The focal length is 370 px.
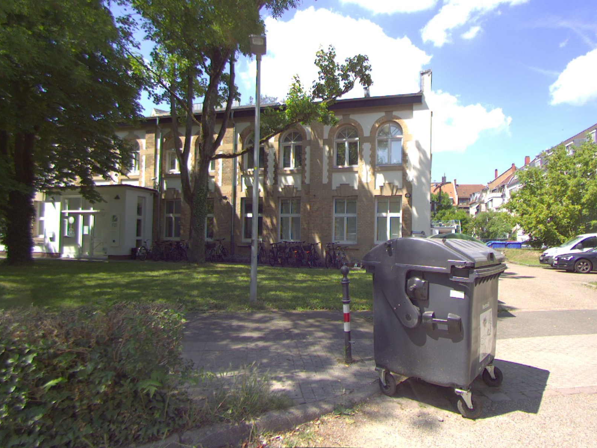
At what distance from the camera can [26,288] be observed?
8.29m

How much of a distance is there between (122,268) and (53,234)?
12.2 meters

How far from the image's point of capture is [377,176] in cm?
1746

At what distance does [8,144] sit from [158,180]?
6575 mm

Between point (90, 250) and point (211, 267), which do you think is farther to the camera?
point (90, 250)

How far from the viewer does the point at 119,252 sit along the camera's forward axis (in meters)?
19.6

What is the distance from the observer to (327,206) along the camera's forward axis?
59.5ft

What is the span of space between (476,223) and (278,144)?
64464 millimetres

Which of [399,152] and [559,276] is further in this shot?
[399,152]

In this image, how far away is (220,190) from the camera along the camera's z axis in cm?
2004

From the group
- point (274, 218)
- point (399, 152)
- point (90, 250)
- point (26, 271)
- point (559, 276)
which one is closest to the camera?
point (26, 271)

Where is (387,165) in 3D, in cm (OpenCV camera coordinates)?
(425, -268, 1722)

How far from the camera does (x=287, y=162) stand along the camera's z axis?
64.9 feet

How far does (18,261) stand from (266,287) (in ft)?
37.3

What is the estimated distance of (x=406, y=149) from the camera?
17.0 meters

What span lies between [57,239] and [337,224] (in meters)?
15.5

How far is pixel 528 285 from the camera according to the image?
979 cm

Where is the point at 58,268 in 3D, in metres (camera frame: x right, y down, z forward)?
(-7.21, 1.30, 11.53)

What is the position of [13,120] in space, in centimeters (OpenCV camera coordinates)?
(-901, -316, 1229)

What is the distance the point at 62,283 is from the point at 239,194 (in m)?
11.5

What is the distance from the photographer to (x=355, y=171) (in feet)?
58.4

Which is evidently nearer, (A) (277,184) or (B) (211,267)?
(B) (211,267)

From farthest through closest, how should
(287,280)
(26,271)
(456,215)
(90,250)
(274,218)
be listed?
(456,215)
(90,250)
(274,218)
(26,271)
(287,280)
